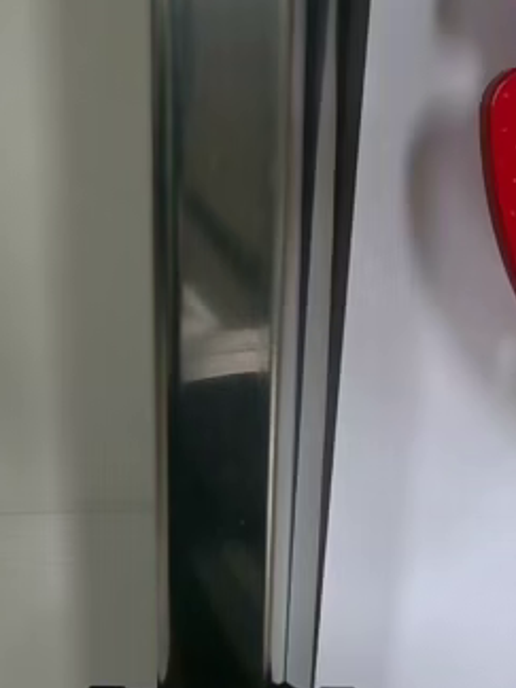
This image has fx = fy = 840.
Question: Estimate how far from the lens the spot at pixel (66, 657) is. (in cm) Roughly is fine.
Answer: 13 centimetres

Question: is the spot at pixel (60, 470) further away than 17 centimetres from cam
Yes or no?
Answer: No

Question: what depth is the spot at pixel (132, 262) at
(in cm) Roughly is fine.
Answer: 11 centimetres

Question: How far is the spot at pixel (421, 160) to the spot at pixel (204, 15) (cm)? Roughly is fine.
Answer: 5 centimetres

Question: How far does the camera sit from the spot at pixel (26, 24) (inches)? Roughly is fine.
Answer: 4 inches

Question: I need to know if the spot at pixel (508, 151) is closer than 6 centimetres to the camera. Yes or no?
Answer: No

